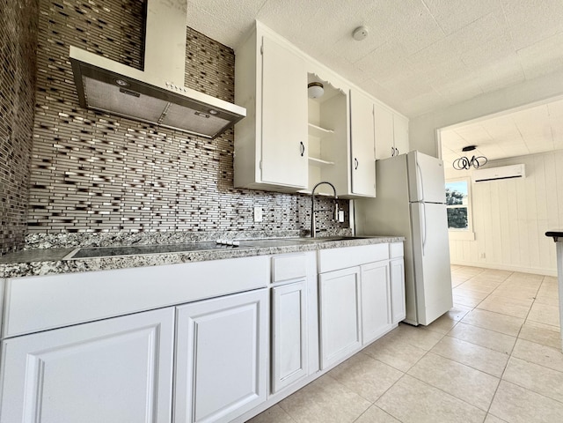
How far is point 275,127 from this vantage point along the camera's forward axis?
181cm

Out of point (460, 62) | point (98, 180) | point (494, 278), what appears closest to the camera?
point (98, 180)

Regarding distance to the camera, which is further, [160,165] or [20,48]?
[160,165]

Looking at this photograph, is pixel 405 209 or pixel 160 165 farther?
pixel 405 209

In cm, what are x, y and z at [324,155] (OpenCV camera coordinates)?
(45, -59, 260)

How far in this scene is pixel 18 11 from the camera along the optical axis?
3.39 feet

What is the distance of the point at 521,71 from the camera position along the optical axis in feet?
7.55

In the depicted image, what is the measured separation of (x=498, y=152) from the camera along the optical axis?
4.82m

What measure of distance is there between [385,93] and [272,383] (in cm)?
287

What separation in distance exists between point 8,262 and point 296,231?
1830 millimetres

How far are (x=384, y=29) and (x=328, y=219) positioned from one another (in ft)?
5.51

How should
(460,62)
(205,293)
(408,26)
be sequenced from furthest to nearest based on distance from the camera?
(460,62)
(408,26)
(205,293)

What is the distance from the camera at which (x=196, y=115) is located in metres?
1.46

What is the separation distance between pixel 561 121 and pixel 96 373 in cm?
548

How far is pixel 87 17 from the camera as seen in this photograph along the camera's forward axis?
1396mm

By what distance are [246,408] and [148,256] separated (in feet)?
2.83

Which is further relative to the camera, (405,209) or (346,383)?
(405,209)

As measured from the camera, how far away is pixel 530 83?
242 centimetres

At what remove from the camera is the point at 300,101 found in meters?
1.98

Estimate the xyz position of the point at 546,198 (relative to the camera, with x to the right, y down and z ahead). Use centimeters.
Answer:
(511, -25, 470)

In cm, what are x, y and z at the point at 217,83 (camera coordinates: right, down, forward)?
(-49, -99, 189)

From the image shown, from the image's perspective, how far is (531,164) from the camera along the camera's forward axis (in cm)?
491

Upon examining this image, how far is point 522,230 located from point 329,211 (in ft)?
16.4
